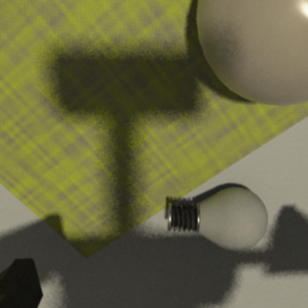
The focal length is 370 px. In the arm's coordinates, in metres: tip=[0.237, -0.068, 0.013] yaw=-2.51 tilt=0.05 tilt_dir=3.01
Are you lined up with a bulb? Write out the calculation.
Bulb: at (223, 218)
Where the gripper would land: (183, 216)
Offset right in the picture ≈ 0.017 m
Offset up in the picture ≈ 0.003 m
Picture right, in the arm's axes = (cos(yaw), sin(yaw)) = (cos(-2.51), sin(-2.51)) = (-0.807, -0.590)
Picture up, in the arm's axes = (-sin(yaw), cos(yaw)) = (0.590, -0.807)
Move = offset right × picture right + offset up × picture up = 0.017 × (-0.807, -0.590) + 0.003 × (0.590, -0.807) = (-0.012, -0.012) m
New position = tip + move = (0.237, -0.068) + (-0.012, -0.012) = (0.225, -0.080) m
Length of the move = √((-0.012)² + (-0.012)²) = 0.017 m
Lined up (within 0.02 m)? 0.017 < 0.02, so yes
